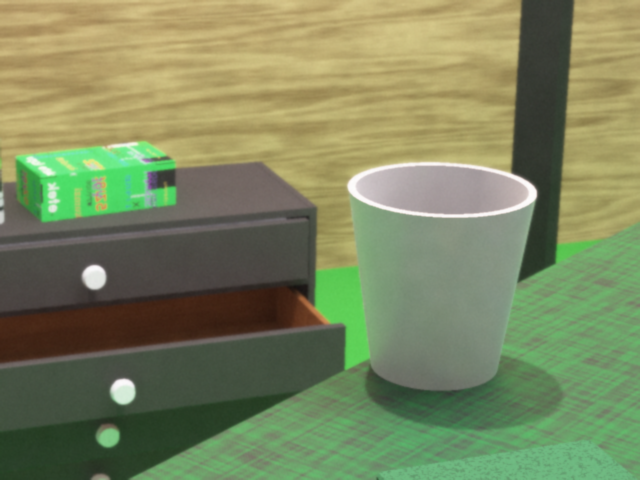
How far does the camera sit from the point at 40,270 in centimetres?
185.0

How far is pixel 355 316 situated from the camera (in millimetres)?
2892

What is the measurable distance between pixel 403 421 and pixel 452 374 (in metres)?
0.041

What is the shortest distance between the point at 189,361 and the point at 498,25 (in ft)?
4.931

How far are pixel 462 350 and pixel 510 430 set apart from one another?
4.8cm

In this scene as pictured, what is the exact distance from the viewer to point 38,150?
2851 mm

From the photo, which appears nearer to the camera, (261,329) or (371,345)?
(371,345)

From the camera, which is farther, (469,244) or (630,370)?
(630,370)

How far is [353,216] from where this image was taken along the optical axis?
707 mm

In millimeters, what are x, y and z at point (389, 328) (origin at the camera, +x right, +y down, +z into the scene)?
(31, 40, 706)

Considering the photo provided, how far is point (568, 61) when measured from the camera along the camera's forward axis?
220.9 centimetres

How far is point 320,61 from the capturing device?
2994 mm

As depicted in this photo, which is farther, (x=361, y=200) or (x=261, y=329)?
(x=261, y=329)

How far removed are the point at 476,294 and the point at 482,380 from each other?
48mm

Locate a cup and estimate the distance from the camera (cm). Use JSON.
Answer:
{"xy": [438, 268], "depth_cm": 68.2}

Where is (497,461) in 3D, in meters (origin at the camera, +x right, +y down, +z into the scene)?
(0.065, 0.081, 0.577)

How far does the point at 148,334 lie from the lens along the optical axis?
6.641ft

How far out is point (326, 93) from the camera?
301.9 cm
